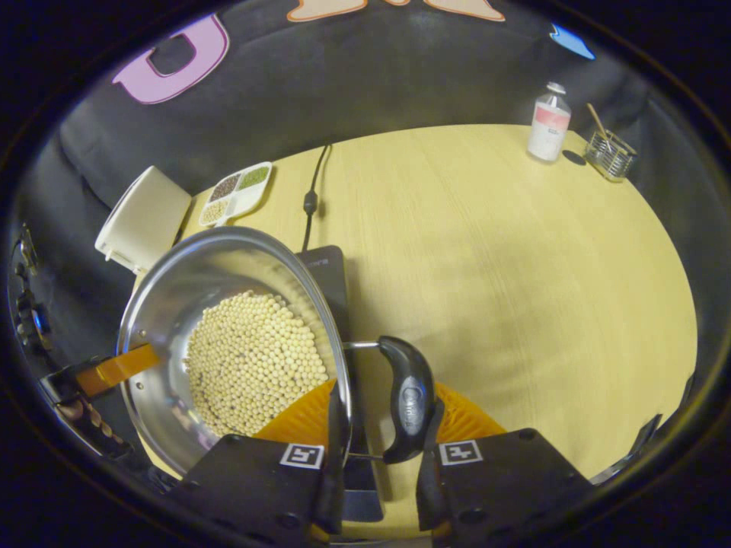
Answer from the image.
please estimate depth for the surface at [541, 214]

about 0.259 m

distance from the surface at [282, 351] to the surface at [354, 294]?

about 0.107 m

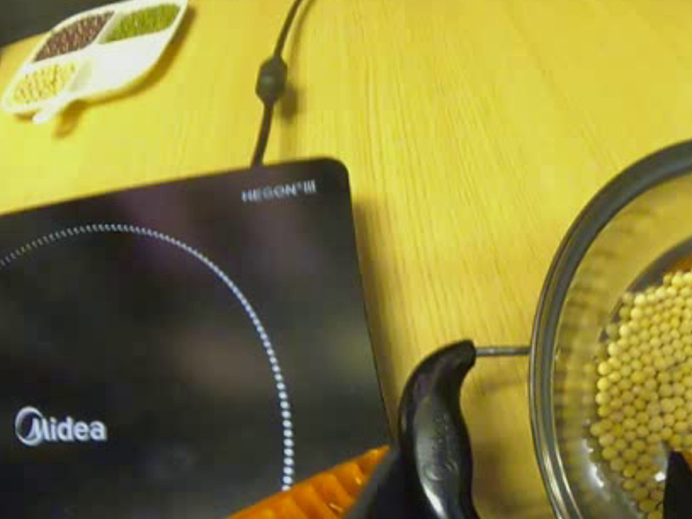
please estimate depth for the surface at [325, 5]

about 0.417 m

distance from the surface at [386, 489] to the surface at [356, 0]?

about 0.424 m

